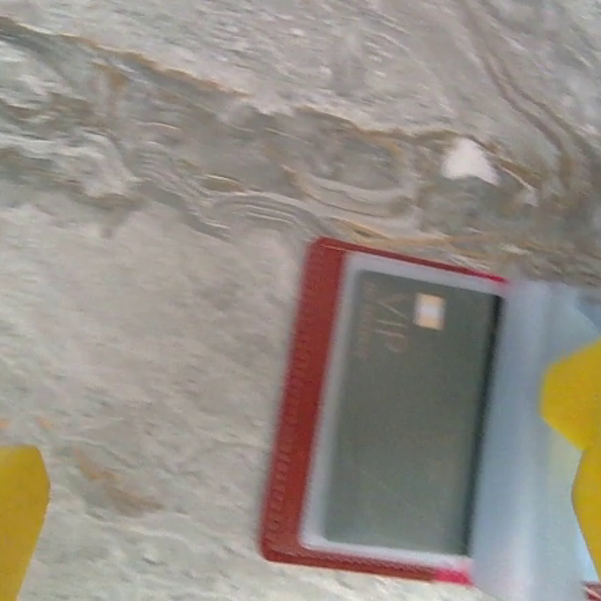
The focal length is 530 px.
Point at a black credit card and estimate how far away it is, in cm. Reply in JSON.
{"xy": [420, 336], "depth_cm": 18.5}
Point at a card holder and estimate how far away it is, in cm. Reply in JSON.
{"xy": [420, 466], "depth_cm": 17.7}
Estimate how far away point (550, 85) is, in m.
0.215
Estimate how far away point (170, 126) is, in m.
0.188
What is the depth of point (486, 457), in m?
0.180
